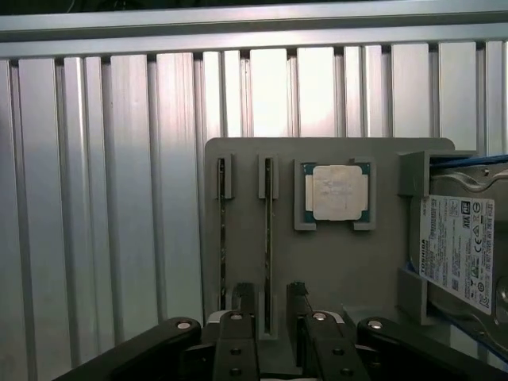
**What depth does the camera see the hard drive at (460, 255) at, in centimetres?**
18.7

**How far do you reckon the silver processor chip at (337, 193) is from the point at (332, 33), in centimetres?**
13.6

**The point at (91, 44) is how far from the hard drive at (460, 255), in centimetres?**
32.1

